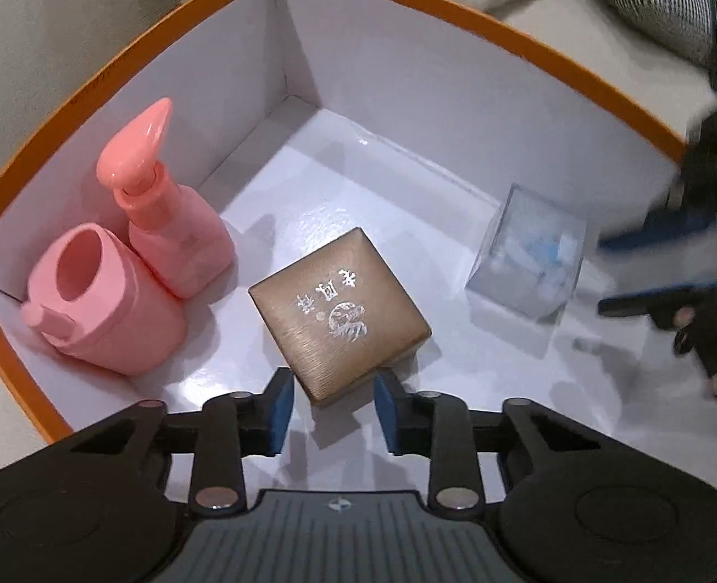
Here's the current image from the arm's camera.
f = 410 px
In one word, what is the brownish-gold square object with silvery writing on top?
Box

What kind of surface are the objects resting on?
The white inside of an open container

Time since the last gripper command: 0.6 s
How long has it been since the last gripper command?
It has been 0.6 s since the last gripper command.

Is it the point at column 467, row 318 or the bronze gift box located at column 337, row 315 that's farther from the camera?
point at column 467, row 318

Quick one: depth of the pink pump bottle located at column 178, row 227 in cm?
16.8

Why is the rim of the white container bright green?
The rim isn't green; it is orange.

